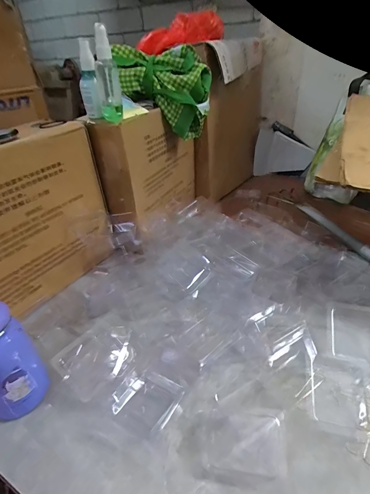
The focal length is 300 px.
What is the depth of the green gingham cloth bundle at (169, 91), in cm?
60.9
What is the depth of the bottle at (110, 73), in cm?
49.6
